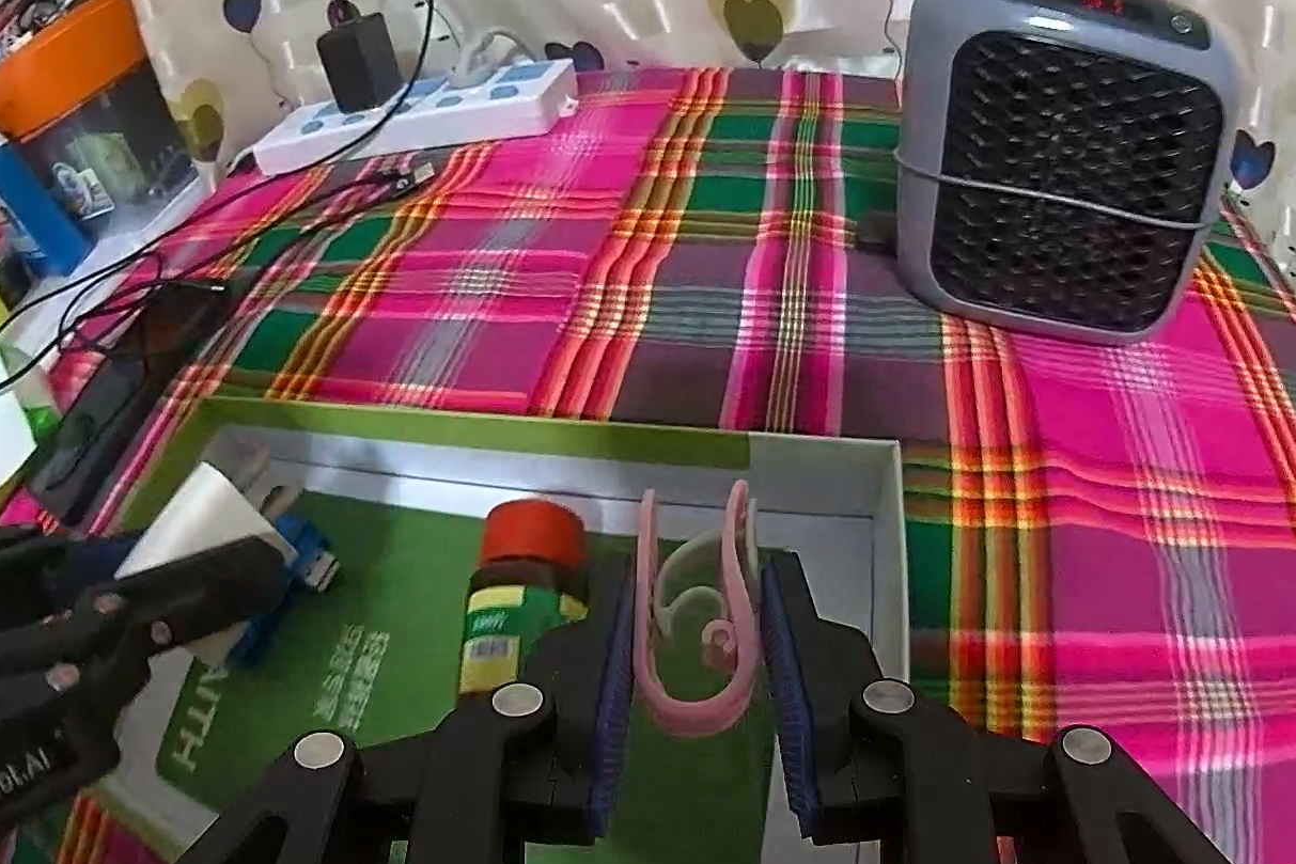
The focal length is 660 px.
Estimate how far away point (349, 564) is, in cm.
18.4
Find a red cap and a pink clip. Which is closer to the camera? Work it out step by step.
Red cap: pixel (528, 528), depth ~ 15.7 cm
Pink clip: pixel (730, 638), depth ~ 11.4 cm
Depths: 11.4 < 15.7
Answer: pink clip
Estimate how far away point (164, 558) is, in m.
0.112
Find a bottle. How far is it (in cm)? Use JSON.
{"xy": [528, 585], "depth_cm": 14.4}
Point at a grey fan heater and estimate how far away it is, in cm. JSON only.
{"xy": [1068, 122], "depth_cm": 16.1}
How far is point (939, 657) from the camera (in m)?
0.154
